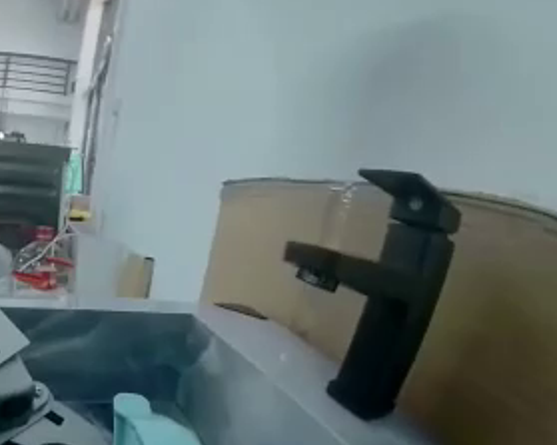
Find the distance between pixel (368, 150) and the camera.
~0.450 m
Pixel (40, 272) is less than 1 m from camera, true? Write 1 for yes and 0 for no.
1
How far does pixel (318, 436) lie from the point of view of this shot?
~0.193 m
Pixel (136, 136) or pixel (206, 374): which one is nearer the camera?
pixel (206, 374)
